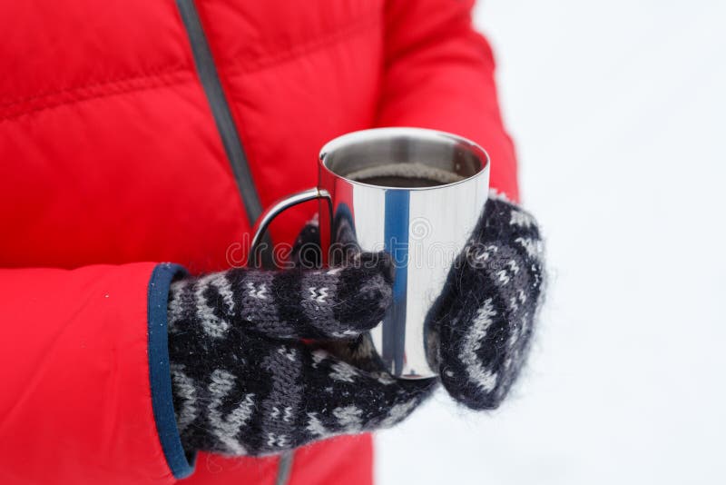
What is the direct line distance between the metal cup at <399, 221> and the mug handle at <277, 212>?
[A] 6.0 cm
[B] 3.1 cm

A

